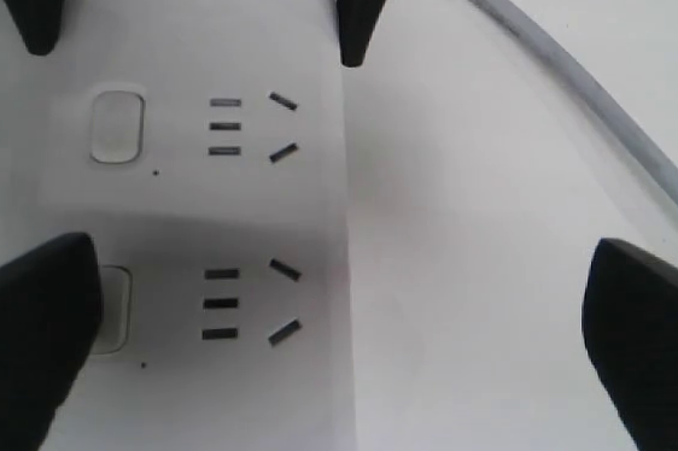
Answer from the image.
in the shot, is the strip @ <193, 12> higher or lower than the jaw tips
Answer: Higher
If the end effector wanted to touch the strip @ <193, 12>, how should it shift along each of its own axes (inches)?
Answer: left: 1.5, up: 2.0, forward: 2.4
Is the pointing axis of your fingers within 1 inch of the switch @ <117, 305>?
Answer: No
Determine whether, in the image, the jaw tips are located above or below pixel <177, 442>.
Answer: Above
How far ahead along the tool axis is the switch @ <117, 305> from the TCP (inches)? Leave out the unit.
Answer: 0.5
